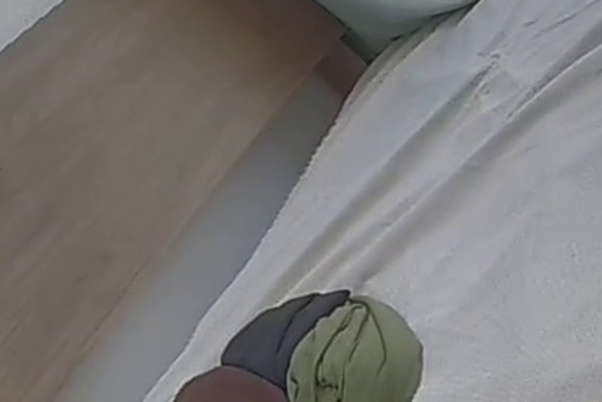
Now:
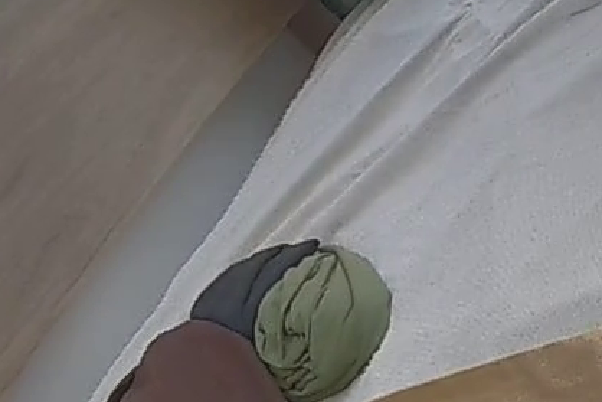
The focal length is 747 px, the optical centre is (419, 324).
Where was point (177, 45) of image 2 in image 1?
[207, 88]
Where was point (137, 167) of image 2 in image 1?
[166, 208]
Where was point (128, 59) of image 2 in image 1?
[159, 101]
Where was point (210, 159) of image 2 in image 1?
[238, 201]
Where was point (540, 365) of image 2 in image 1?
out of view
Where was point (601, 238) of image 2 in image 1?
out of view
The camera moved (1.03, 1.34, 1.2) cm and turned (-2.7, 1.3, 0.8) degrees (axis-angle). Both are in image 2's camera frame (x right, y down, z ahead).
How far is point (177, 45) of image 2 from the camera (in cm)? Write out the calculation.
Match in image 1: (207, 88)
Lens distortion: too large to triangulate
Depth ≈ 118.3 cm
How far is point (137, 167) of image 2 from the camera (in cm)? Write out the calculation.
Match in image 1: (166, 208)
Lens distortion: too large to triangulate
Depth ≈ 109.3 cm
